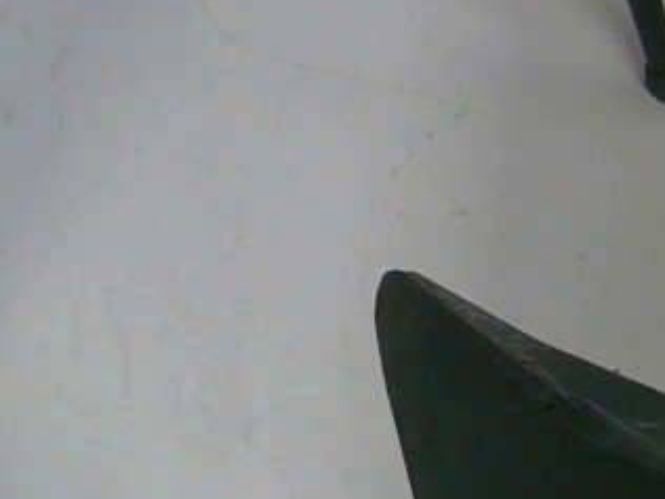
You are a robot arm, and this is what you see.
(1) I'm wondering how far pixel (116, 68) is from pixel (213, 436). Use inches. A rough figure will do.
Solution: About 6 in
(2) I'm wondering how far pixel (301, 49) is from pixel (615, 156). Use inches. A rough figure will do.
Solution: About 6 in
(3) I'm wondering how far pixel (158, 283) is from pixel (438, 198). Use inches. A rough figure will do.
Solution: About 5 in
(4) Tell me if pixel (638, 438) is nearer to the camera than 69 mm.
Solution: No
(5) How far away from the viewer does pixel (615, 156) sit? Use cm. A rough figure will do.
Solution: About 47 cm
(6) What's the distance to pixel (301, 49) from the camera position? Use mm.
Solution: About 417 mm
